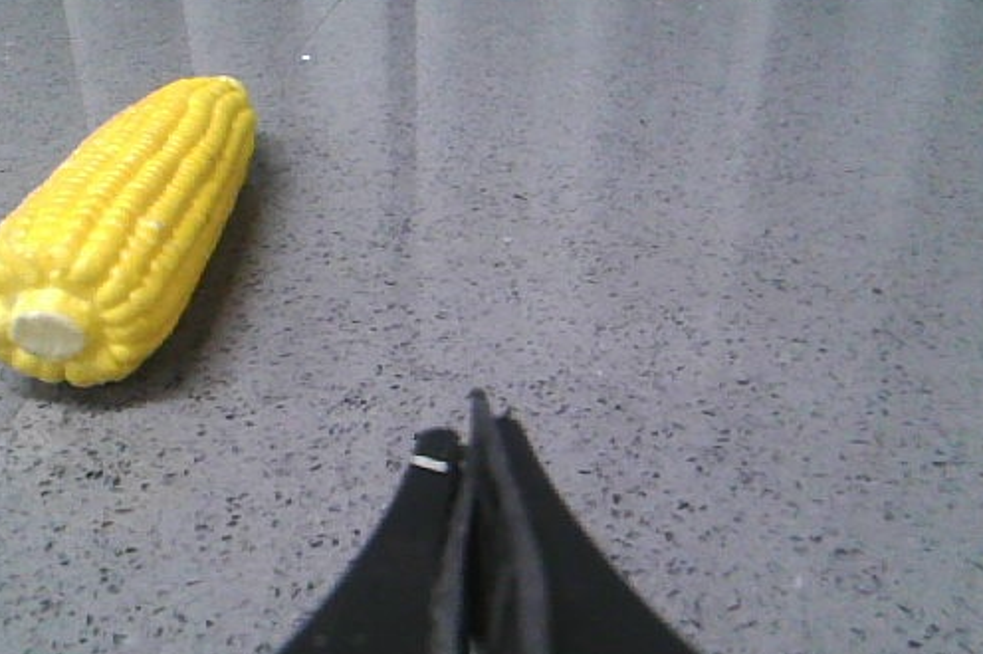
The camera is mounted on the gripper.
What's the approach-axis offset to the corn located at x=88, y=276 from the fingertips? 11.7 centimeters.
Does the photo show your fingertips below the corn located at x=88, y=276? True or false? True.
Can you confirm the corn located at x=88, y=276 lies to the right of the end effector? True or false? False.
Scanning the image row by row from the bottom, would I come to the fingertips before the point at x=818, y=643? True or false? False.
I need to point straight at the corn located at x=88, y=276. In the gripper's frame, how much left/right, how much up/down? 9.2 centimeters to the left, then 2.1 centimeters down.
